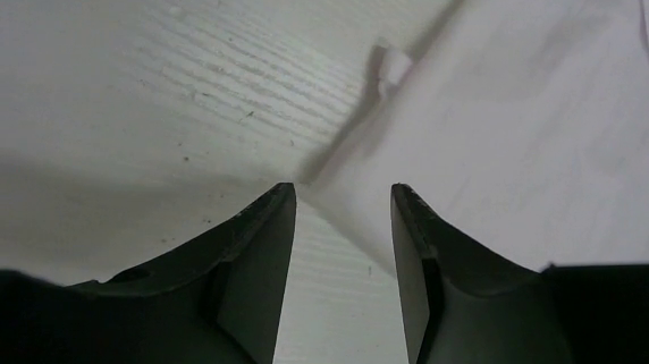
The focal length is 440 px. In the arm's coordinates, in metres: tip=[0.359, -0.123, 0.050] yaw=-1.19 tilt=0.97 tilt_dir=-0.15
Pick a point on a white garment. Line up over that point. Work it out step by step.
White garment: pixel (530, 126)
Going straight down, the gripper lands at: (294, 180)
Gap right in the picture ≈ 0.153 m
Gap up in the picture ≈ 0.016 m
Picture right, in the arm's axes = (cos(yaw), sin(yaw)) = (cos(-1.19), sin(-1.19)) = (0.372, -0.928)
Picture up, in the arm's axes = (-sin(yaw), cos(yaw)) = (0.928, 0.372)
Move = gap right × picture right + gap up × picture up = 0.153 × (0.372, -0.928) + 0.016 × (0.928, 0.372) = (0.072, -0.136) m
Target = tip + move = (0.359, -0.123) + (0.072, -0.136) = (0.431, -0.259) m
Distance to move = √(0.072² + (-0.136)²) = 0.154 m
Already lined up (within 0.02 m)? 0.154 ≥ 0.02, so no
